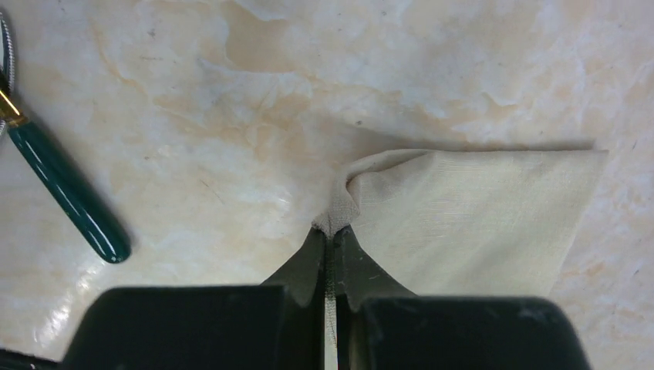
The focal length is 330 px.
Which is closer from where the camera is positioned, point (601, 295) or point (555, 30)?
point (555, 30)

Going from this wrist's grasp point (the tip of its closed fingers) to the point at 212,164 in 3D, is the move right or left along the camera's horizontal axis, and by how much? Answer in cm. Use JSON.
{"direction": "left", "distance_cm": 6.6}

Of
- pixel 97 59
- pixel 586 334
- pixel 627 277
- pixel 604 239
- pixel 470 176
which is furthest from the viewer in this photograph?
pixel 586 334

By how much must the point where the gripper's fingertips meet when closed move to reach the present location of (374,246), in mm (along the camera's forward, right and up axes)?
(84, 29, -23)

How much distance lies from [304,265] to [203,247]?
0.134m

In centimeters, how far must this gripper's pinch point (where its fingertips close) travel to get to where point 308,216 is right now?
6.4

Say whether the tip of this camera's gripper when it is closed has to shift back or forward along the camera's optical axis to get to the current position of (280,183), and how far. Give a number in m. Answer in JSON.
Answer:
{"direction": "forward", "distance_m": 0.047}

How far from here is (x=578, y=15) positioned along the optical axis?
0.191 meters

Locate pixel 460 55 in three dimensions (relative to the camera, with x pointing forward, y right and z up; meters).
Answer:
(0.185, 0.072, 0.073)

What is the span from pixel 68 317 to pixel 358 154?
207 mm

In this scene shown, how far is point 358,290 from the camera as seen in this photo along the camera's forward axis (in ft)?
0.245

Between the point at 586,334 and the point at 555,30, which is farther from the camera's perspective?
the point at 586,334

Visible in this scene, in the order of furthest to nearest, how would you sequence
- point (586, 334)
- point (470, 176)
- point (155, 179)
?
point (586, 334), point (470, 176), point (155, 179)

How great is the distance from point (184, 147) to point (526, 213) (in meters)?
0.234

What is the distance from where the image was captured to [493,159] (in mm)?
219

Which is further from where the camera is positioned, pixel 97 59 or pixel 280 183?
pixel 280 183

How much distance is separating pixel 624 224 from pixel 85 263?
41.0 cm

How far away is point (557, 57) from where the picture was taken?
200mm

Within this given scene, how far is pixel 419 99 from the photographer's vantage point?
7.57 inches

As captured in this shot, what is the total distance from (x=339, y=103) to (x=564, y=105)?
0.153 metres

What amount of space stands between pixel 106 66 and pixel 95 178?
0.058 metres

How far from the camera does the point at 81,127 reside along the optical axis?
0.159 metres

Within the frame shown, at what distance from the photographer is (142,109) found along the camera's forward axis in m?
0.162

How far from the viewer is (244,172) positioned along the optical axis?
0.618 ft

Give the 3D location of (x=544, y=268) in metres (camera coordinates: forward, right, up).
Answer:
(0.274, 0.176, -0.069)

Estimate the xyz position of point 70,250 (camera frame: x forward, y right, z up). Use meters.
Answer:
(0.186, -0.148, -0.037)

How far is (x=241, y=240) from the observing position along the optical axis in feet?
0.683
